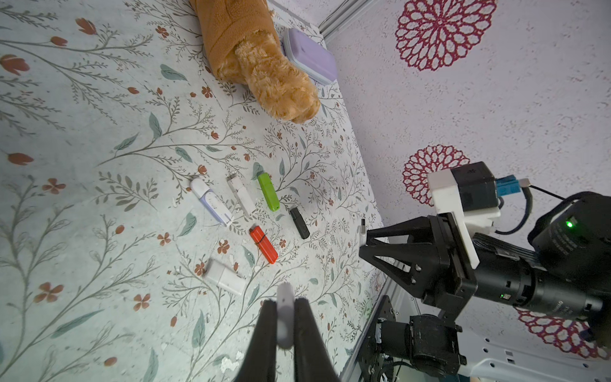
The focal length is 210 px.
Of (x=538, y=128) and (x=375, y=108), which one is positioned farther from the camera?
(x=375, y=108)

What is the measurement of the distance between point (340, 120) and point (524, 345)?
814 millimetres

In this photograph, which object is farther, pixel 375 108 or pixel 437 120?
pixel 375 108

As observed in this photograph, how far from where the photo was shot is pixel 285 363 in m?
0.060

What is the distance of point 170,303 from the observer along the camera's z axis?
0.716 ft

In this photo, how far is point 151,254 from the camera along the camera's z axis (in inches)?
8.52

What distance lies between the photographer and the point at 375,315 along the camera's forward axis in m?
0.503

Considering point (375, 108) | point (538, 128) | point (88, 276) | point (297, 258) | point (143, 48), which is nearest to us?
point (88, 276)

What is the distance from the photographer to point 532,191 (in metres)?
0.535

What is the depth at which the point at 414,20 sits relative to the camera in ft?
1.935

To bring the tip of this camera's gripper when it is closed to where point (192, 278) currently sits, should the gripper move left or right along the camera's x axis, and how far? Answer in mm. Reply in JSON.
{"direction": "left", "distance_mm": 109}

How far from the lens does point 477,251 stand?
0.752 feet

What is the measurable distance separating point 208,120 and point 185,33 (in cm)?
12.4

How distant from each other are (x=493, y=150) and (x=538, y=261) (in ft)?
1.484

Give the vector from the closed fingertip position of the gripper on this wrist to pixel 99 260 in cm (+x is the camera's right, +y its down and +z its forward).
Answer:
(-16.6, 0.8, 9.1)

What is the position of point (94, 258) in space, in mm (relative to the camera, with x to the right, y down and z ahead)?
(-169, 56, 184)

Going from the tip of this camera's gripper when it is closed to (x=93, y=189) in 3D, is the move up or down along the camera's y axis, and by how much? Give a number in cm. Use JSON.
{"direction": "up", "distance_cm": 5.0}

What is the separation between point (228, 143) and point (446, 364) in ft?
1.727

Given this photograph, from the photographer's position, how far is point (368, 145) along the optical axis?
2.424ft

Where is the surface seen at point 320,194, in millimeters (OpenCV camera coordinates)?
(65, 11, 468)

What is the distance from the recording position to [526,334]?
61.1 cm

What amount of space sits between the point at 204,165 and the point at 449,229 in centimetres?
31.1

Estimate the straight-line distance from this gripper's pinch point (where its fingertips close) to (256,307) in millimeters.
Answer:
223

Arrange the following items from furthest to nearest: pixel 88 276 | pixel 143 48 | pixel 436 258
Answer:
1. pixel 143 48
2. pixel 436 258
3. pixel 88 276

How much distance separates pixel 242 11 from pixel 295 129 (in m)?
0.221

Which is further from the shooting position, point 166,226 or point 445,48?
point 445,48

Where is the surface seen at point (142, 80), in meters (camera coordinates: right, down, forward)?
(-0.172, -0.119, 0.250)
